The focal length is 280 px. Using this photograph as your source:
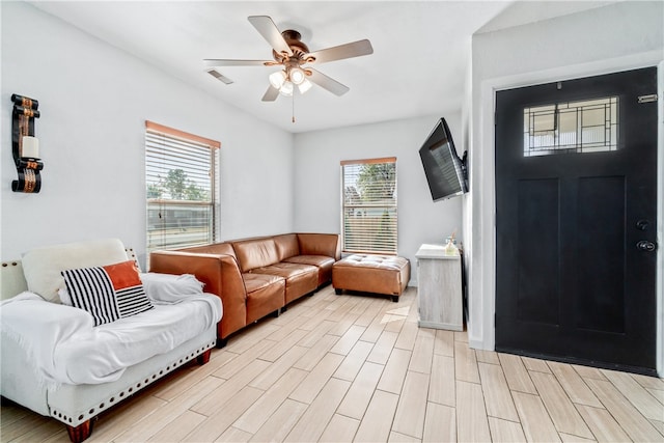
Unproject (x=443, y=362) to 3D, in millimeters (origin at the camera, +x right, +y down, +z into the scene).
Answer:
(879, 1113, 2236)

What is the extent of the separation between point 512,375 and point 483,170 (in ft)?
5.21

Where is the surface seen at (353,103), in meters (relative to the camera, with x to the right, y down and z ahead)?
(0.29, -1.62, 3.89)

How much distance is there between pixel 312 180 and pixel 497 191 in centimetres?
345

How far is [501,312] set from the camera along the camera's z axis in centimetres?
240

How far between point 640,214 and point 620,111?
2.48 ft

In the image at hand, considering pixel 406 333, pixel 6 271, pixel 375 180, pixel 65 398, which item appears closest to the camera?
pixel 65 398

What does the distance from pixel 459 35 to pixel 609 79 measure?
115 centimetres

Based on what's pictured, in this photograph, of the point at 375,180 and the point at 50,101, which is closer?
the point at 50,101

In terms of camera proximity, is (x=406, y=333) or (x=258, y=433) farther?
(x=406, y=333)

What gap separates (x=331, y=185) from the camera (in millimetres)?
5164

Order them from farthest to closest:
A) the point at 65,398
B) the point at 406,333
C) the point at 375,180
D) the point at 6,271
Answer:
the point at 375,180, the point at 406,333, the point at 6,271, the point at 65,398

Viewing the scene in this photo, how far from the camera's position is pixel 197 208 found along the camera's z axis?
11.3ft

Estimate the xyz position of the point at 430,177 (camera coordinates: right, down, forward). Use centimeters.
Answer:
(128, -57, 369)

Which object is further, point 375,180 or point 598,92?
point 375,180

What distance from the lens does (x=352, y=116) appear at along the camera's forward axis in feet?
14.6

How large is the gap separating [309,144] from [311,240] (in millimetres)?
1804

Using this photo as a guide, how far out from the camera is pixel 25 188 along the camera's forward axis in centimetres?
198

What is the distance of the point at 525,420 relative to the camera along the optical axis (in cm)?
159

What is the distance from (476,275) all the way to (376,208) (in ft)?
8.43

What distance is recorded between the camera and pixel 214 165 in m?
3.68

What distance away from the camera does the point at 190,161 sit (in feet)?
11.0

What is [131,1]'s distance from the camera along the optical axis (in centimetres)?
201
